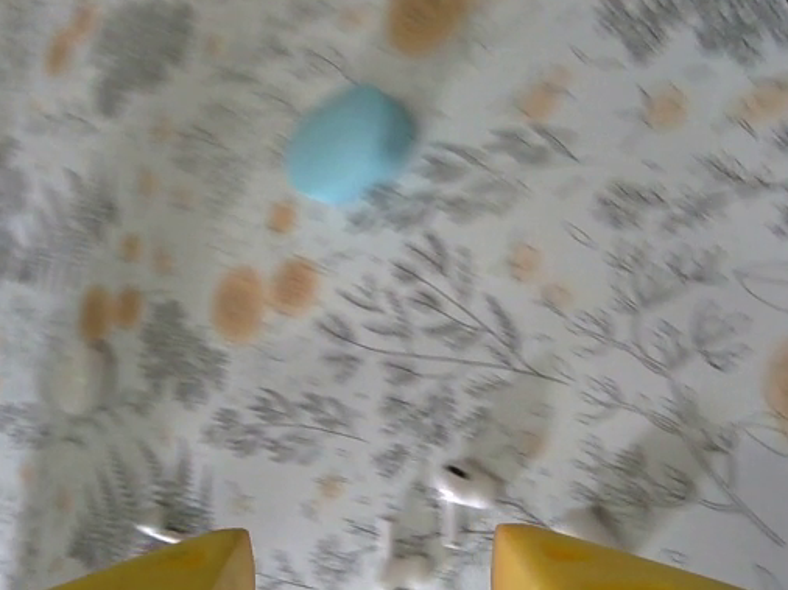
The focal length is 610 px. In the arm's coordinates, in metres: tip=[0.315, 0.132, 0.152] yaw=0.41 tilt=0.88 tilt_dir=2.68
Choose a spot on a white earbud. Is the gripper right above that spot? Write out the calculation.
White earbud: pixel (404, 575)
Spot straight below the gripper: (626, 491)
Gap right in the picture ≈ -0.083 m
Gap up in the picture ≈ -0.034 m
Picture right, in the arm's axes = (cos(yaw), sin(yaw)) = (cos(0.41), sin(0.41)) = (0.917, 0.399)
Picture up, in the arm's axes = (-sin(yaw), cos(yaw)) = (-0.399, 0.917)
Move = gap right * picture right + gap up * picture up = -0.083 * (0.917, 0.399) + (-0.034) * (-0.399, 0.917) = (-0.063, -0.064) m
Target = tip + move = (0.315, 0.132) + (-0.063, -0.064) = (0.252, 0.068) m
Length of the move = sqrt((-0.063)^2 + (-0.064)^2) = 0.090 m
Lined up (within 0.02 m)? 0.090 >= 0.02, so no
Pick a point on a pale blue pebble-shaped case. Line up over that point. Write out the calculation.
Pale blue pebble-shaped case: pixel (349, 147)
Spot straight below the gripper: (626, 491)
Gap right in the picture ≈ -0.089 m
Gap up in the picture ≈ 0.140 m
Picture right, in the arm's axes = (cos(yaw), sin(yaw)) = (cos(0.41), sin(0.41)) = (0.917, 0.399)
Picture up, in the arm's axes = (-sin(yaw), cos(yaw)) = (-0.399, 0.917)
Move = gap right * picture right + gap up * picture up = -0.089 * (0.917, 0.399) + 0.140 * (-0.399, 0.917) = (-0.137, 0.093) m
Target = tip + move = (0.315, 0.132) + (-0.137, 0.093) = (0.178, 0.225) m
Length of the move = sqrt((-0.137)^2 + 0.093^2) = 0.166 m
Lined up before moving (within 0.02 m)? 0.166 >= 0.02, so no
